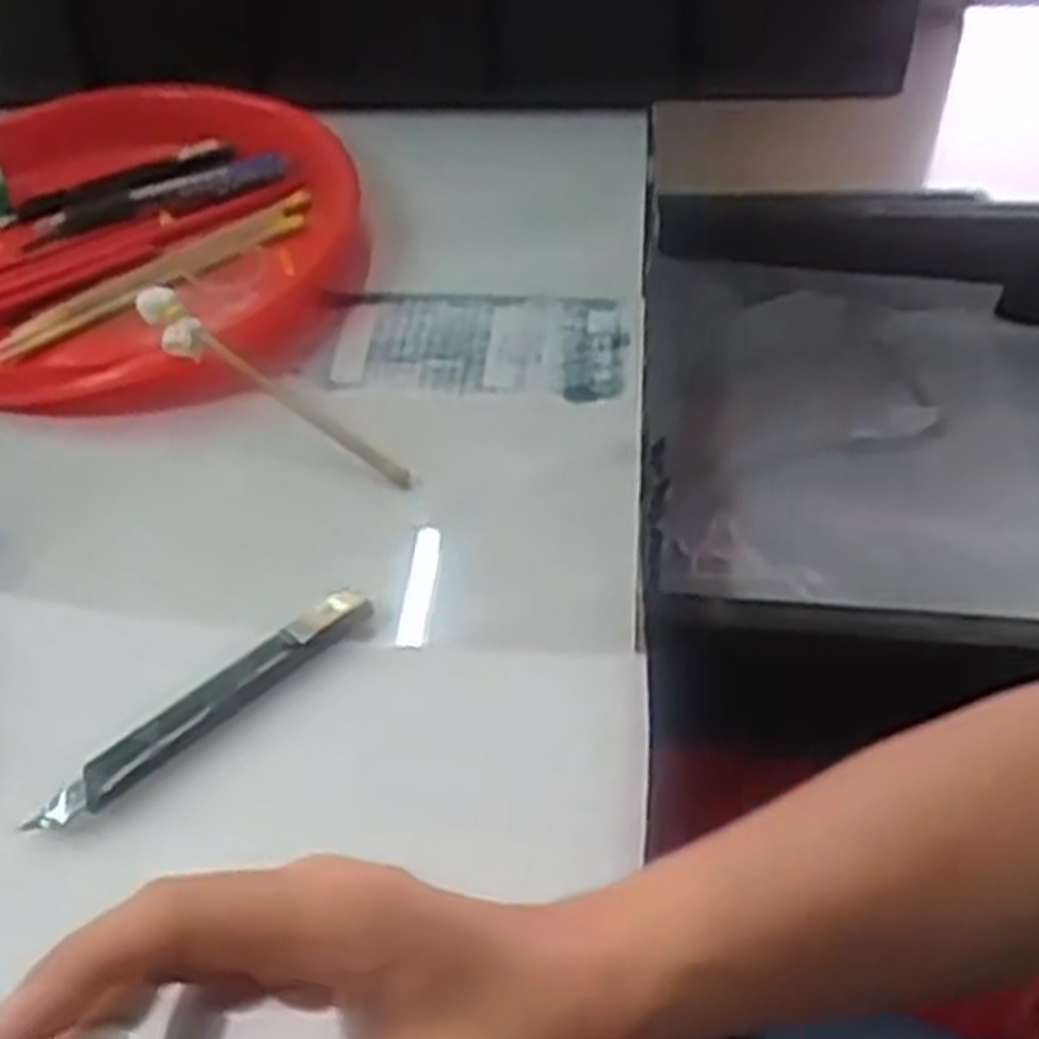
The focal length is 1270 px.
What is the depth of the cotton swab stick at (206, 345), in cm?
54.7
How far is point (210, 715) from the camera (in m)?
0.425
